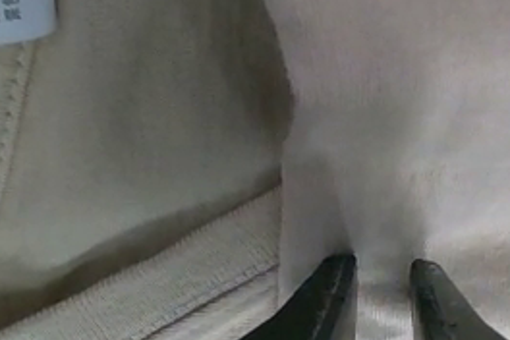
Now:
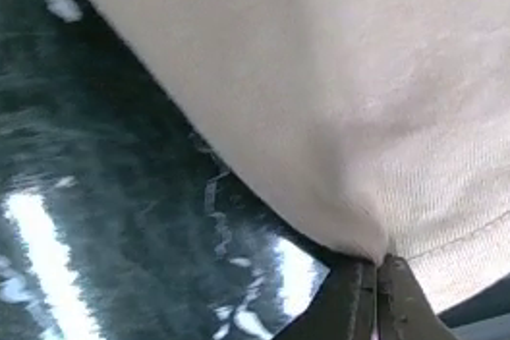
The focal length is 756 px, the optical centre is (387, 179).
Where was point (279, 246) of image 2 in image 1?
out of view
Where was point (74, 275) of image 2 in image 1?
out of view
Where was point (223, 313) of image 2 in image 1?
out of view
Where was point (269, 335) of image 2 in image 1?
on the gripper
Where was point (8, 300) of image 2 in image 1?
out of view
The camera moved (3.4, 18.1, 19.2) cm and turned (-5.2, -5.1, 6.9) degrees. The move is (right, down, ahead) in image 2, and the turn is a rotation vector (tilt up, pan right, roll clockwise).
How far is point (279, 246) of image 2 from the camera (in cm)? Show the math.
Same point in image 1: out of view, so can't triangulate
Depth by eye ≈ 14.0 cm
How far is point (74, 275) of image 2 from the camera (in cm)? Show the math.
Same point in image 1: out of view, so can't triangulate
Depth by eye ≈ 12.9 cm
